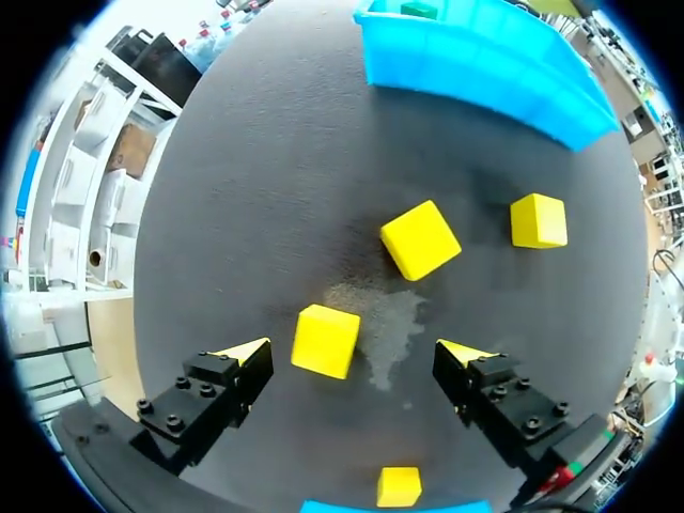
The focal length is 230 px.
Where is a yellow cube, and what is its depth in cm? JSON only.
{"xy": [324, 339], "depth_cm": 10.9}
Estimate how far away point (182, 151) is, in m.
0.158
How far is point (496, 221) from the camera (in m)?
0.130
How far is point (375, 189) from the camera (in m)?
0.139
